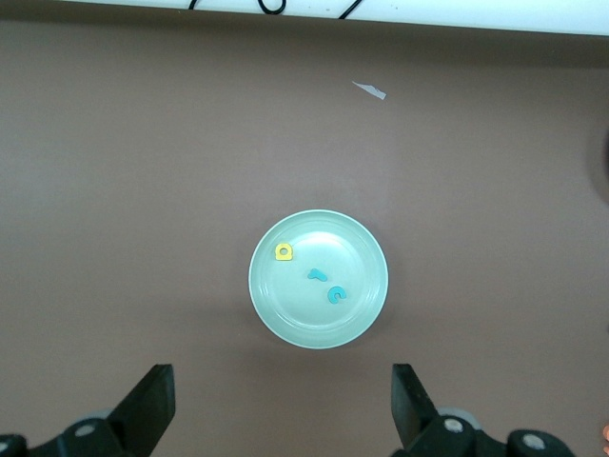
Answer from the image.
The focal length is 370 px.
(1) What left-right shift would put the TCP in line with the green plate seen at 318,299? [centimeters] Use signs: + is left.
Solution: -2.5
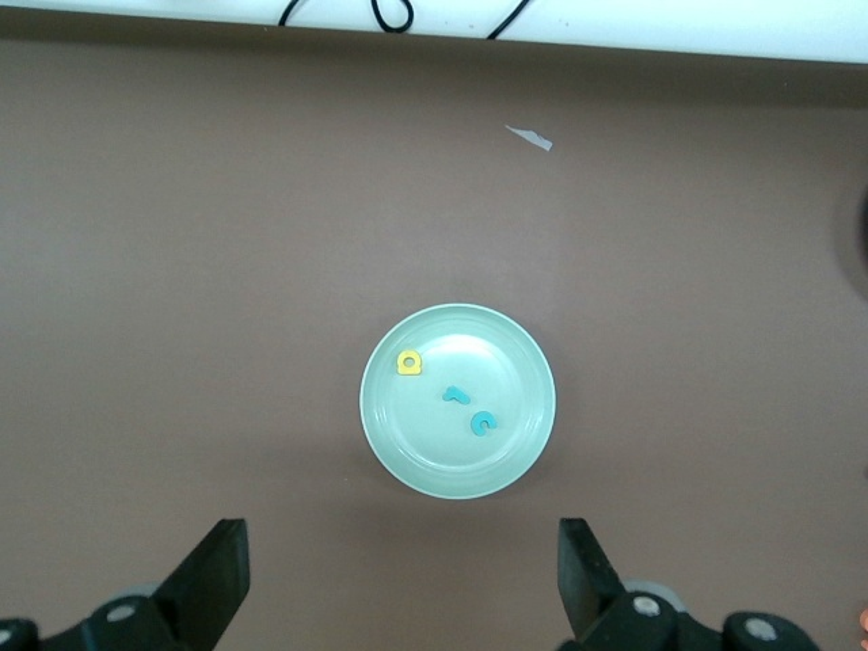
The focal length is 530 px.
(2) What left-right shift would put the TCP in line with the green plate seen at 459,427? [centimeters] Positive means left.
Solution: -3.1
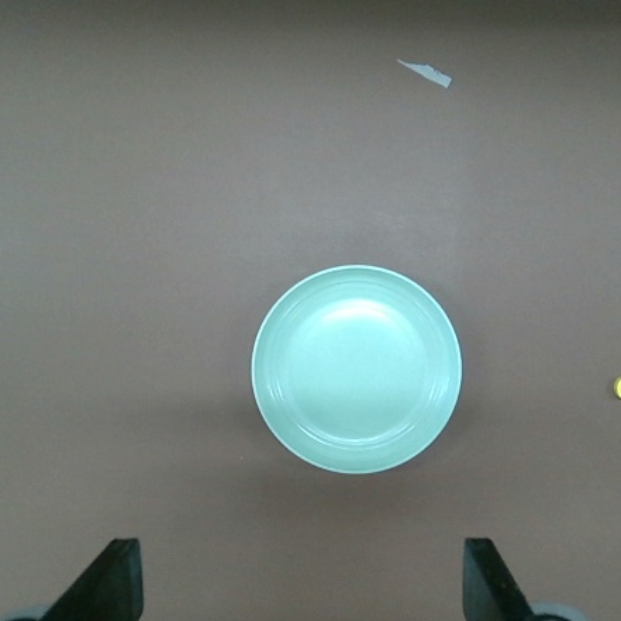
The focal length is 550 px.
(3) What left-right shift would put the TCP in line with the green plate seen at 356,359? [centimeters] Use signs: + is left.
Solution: -2.8
